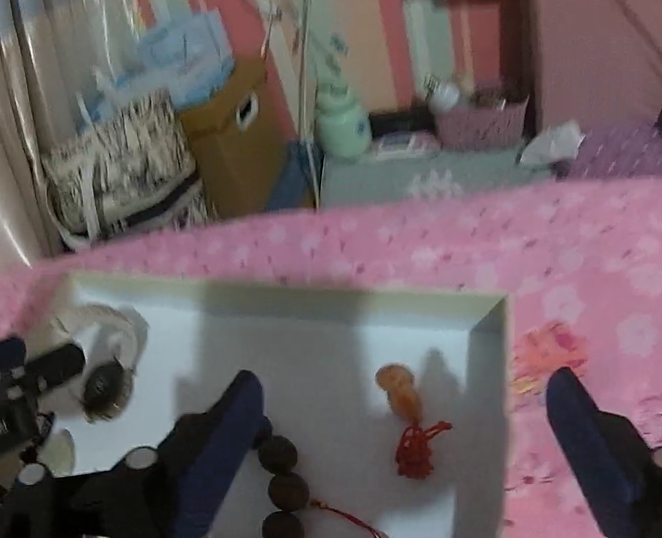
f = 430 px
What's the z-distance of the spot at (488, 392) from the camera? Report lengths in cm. 18.5
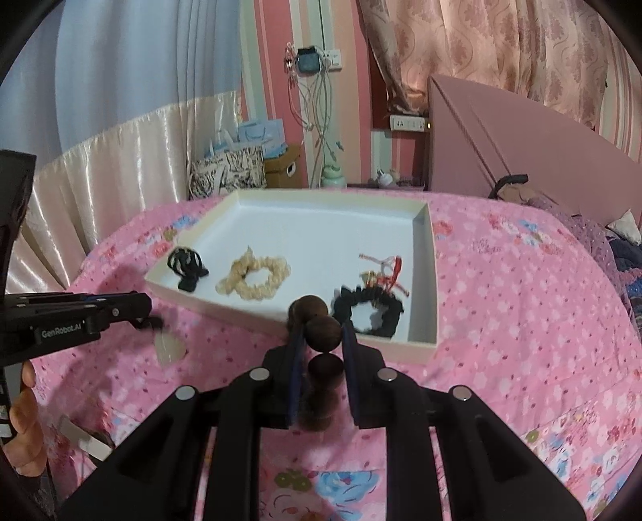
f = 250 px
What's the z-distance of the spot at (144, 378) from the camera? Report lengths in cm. 18.3
